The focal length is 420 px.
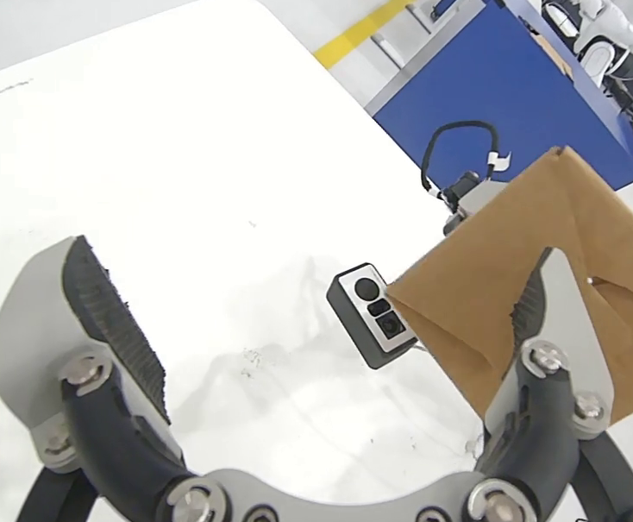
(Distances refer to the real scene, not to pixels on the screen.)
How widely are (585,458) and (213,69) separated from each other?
19.64 inches

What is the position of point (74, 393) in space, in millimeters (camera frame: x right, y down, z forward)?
(-44, 24, 78)

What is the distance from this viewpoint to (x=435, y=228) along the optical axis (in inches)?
23.13

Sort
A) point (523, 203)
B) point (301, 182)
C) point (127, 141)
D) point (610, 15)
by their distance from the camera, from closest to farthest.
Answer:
point (523, 203), point (127, 141), point (301, 182), point (610, 15)

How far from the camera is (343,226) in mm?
488

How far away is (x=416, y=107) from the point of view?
1.144 meters

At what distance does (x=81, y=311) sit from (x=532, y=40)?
3.675 ft

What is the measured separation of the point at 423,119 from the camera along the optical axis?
1.158 m

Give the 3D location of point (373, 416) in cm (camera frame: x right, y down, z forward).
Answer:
(5.6, 15.2, 40.7)

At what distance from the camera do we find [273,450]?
13.44 inches

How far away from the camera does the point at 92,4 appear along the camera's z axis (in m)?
1.245

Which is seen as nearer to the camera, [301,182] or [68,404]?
[68,404]

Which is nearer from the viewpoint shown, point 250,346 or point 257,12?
point 250,346

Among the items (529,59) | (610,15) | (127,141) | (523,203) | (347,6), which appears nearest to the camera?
(523,203)

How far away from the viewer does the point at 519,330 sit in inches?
4.22

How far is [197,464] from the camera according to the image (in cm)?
30.7

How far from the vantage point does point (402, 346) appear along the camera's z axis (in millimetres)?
269

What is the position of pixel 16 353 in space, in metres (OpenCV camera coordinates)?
(-0.057, 0.018, 0.081)

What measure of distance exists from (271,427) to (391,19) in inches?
105.12

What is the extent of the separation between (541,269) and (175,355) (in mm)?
288

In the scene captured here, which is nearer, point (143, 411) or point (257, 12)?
point (143, 411)

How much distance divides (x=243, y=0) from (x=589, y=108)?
34.62 inches
